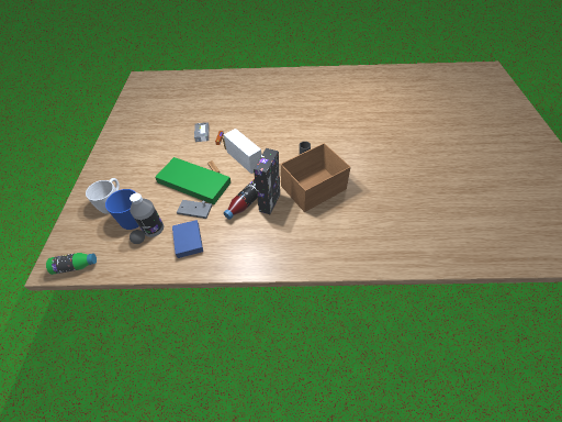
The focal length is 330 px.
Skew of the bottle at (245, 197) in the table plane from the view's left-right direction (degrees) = 53
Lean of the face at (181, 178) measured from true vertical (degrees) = 90
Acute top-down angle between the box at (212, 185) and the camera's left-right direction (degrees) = 26
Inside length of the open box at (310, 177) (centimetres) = 16.7
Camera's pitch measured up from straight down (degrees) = 38
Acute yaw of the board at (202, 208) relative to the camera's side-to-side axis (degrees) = 12
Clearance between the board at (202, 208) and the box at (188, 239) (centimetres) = 2.5
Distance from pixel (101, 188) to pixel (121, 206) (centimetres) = 10.2
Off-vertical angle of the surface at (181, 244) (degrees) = 90
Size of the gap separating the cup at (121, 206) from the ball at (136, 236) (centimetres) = 2.9
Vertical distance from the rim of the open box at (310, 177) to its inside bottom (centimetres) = 10.2
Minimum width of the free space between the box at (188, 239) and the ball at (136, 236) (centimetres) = 8.3
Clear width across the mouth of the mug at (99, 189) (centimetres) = 7.8
